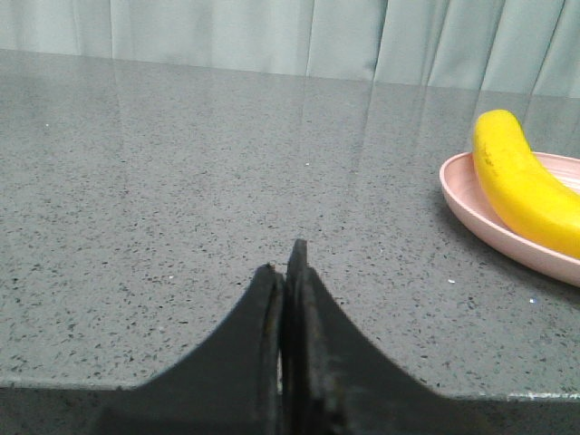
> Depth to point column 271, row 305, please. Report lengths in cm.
10.0 centimetres
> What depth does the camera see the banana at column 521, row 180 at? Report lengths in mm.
296 millimetres
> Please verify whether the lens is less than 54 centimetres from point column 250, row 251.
yep
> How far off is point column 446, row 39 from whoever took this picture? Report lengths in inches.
29.1 inches
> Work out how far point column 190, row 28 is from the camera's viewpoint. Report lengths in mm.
713 millimetres
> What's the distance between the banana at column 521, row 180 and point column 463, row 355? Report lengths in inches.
5.6 inches
